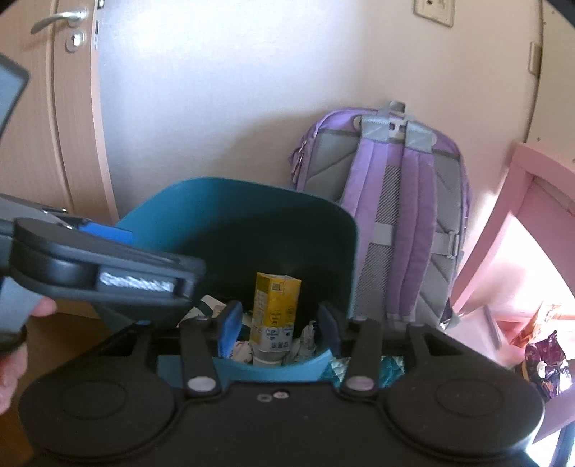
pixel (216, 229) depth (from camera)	346 mm.
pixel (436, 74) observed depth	358 mm.
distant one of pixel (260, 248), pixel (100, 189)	Pixel (100, 189).
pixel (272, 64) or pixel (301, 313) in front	Pixel (301, 313).
